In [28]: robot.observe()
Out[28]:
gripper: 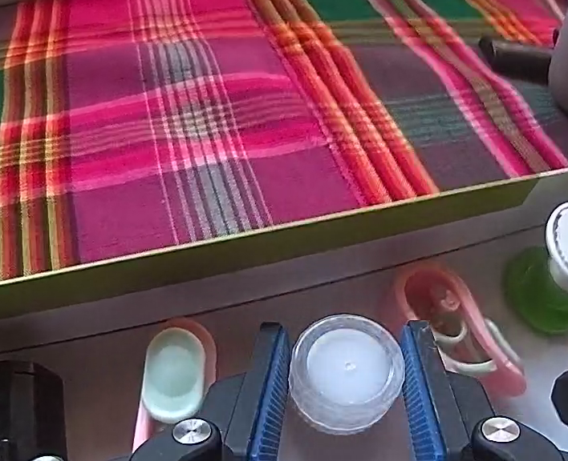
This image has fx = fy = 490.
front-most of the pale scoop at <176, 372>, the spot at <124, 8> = The pale scoop at <176, 372>
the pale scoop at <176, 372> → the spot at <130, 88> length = 0.129 m
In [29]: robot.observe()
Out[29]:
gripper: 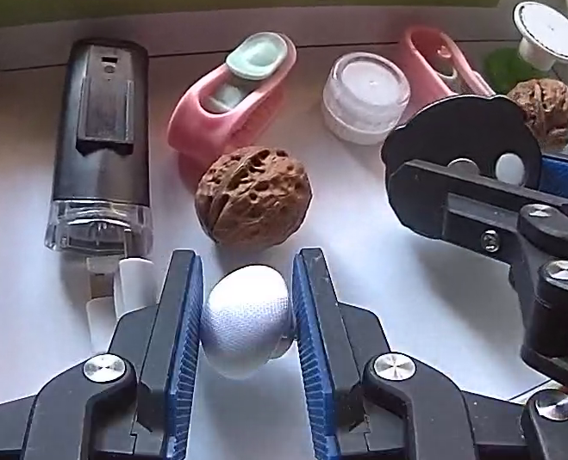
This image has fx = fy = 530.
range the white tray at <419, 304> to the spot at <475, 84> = 0.082 m
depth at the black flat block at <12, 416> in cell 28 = 0.098 m
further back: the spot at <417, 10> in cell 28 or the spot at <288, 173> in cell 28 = The spot at <417, 10> in cell 28
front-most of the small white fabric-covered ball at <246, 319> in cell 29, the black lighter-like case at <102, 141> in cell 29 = The small white fabric-covered ball
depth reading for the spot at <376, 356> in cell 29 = 0.088 m
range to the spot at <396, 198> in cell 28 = 0.174 m
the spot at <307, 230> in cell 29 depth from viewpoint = 0.154 m
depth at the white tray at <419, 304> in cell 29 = 0.149 m
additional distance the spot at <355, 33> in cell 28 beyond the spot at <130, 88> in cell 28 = 0.043 m
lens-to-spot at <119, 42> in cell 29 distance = 0.149 m
